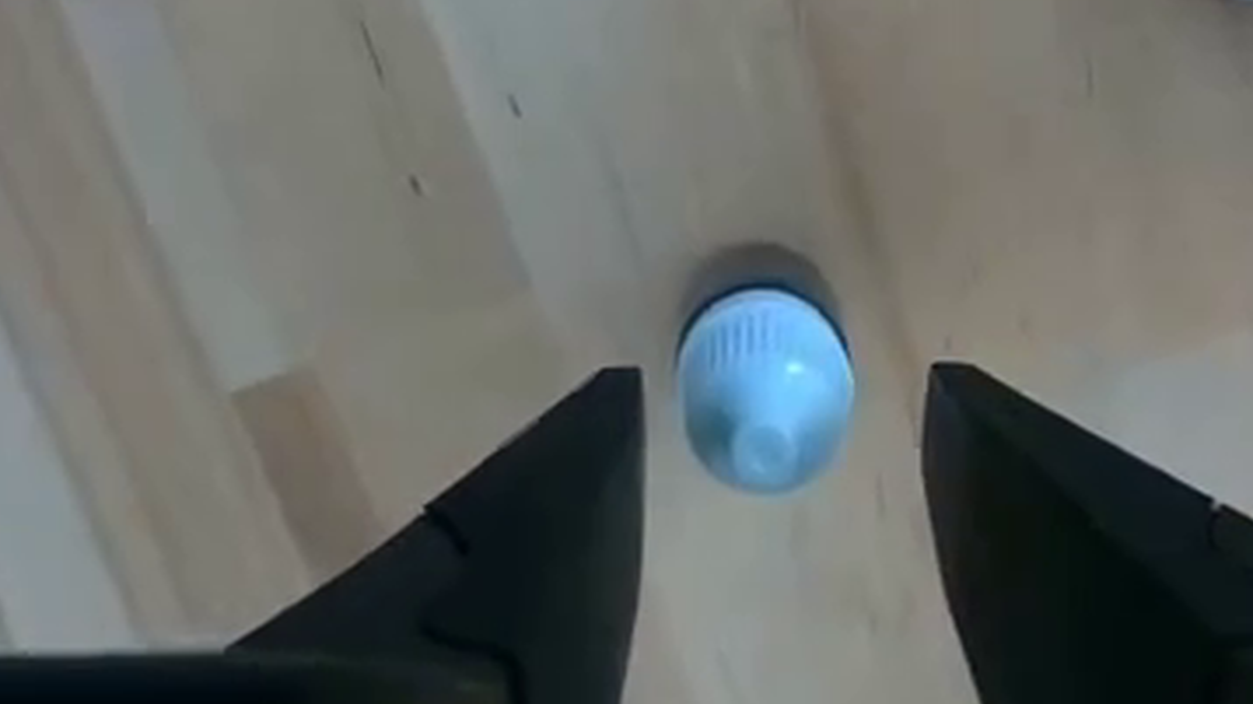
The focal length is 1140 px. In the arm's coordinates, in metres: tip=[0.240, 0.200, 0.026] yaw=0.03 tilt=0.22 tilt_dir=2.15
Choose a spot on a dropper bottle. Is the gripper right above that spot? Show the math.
Dropper bottle: pixel (761, 380)
Where the gripper would land: (806, 427)
Offset right in the picture: about -0.004 m
Offset up in the picture: about 0.006 m
Picture right, in the arm's axes = (cos(yaw), sin(yaw)) = (cos(0.03), sin(0.03)) = (1.000, 0.030)
Picture up, in the arm's axes = (-sin(yaw), cos(yaw)) = (-0.030, 1.000)
Move = offset right * picture right + offset up * picture up = -0.004 * (1.000, 0.030) + 0.006 * (-0.030, 1.000) = (-0.004, 0.006) m
Target = tip + move = (0.240, 0.200) + (-0.004, 0.006) = (0.236, 0.206) m
Distance to move = sqrt((-0.004)^2 + 0.006^2) = 0.007 m
Lined up (within 0.02 m)? 0.007 < 0.02, so yes
